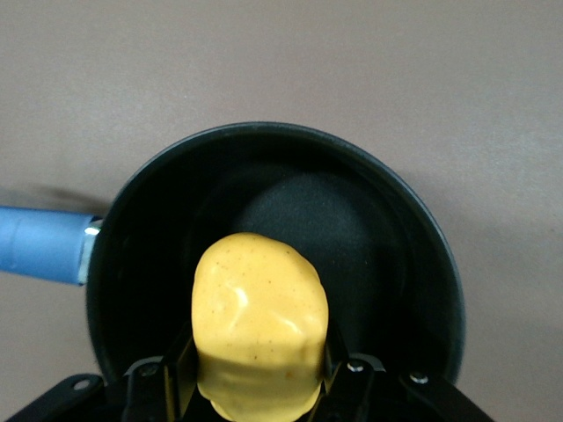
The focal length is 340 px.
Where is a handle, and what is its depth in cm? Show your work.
Location: (41, 241)
Edge pixels: (42, 277), (50, 210)
Span in pixels = √((50 − 42)² + (277 − 210)²) = 67 px
Real span ≈ 3.4 cm
Depth = focal length × real span ÷ span in pixels = 340 × 3.4 ÷ 67 = 17.3 cm
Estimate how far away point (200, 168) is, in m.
0.185
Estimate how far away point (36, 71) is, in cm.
25.2
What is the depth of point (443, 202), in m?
0.207
